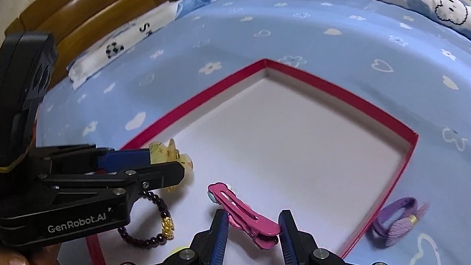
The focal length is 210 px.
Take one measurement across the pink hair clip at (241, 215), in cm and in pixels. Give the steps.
Real span: about 1.7 cm
Edge pixels: (233, 226), (249, 206)
Span in pixels = sqrt((249 - 233)^2 + (226 - 206)^2) = 26 px
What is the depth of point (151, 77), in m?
0.358
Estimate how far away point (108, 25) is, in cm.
72.0
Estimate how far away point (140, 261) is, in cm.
14.4
